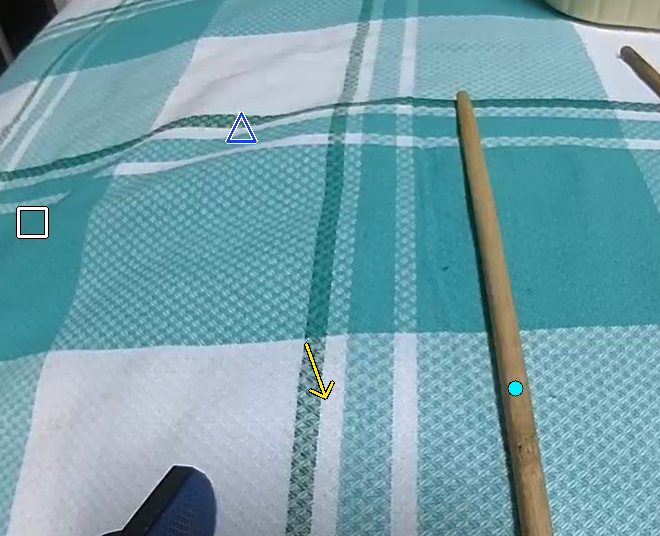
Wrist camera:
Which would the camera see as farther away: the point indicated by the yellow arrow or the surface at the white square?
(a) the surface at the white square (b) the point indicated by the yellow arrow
(a)

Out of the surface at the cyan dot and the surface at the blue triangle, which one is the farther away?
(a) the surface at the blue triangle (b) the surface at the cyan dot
(a)

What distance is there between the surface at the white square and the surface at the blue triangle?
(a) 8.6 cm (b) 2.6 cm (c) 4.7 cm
(a)

